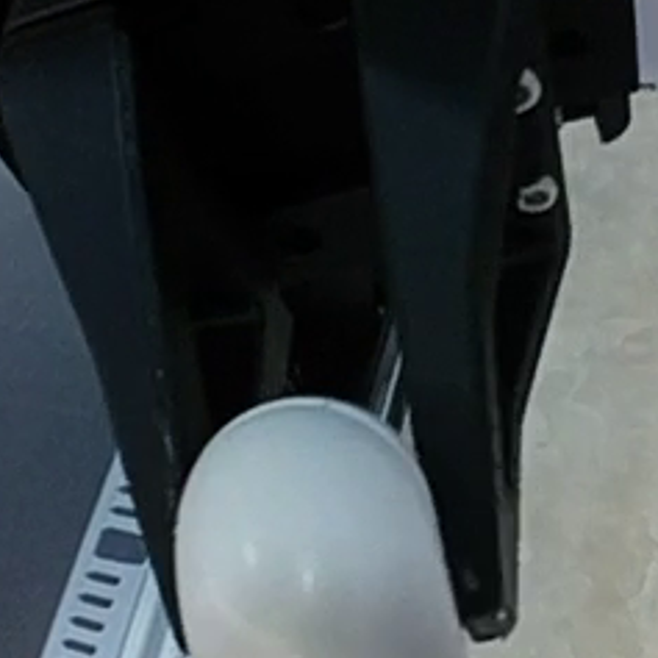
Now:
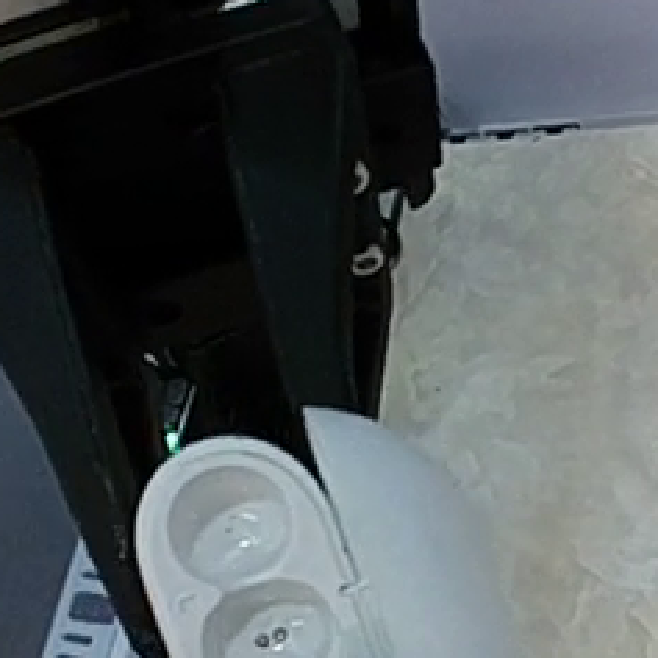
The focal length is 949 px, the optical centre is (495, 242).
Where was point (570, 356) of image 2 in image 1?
[646, 321]
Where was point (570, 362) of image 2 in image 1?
[646, 326]
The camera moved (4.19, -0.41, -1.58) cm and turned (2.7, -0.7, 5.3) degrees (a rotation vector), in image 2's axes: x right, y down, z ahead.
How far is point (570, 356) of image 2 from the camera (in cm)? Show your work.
Same point in image 1: (646, 321)
Lens distortion: small
Corrected for the turn = (646, 321) rotated by (-2.7, 0.7, -5.3) degrees = (667, 351)
Shift in x = 667 - 570 = 97 px
Pixels from centre = 667 - 495 = 172 px
Depth = (focal length × move right - pixels from centre × move ahead) / shift = (949 × 4.19 - 172 × (-1.58)) / 97 = (3976.31 - (-271.76)) / 97 = 4248.07 / 97 = 43.8 cm
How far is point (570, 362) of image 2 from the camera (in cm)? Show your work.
Same point in image 1: (646, 326)
Lens distortion: small
Corrected for the turn = (646, 326) rotated by (-2.7, 0.7, -5.3) degrees = (668, 356)
Shift in x = 668 - 570 = 98 px
Pixels from centre = 668 - 495 = 173 px
Depth = (focal length × move right - pixels from centre × move ahead) / shift = (949 × 4.19 - 173 × (-1.58)) / 98 = (3976.31 - (-273.34)) / 98 = 4249.65 / 98 = 43.4 cm
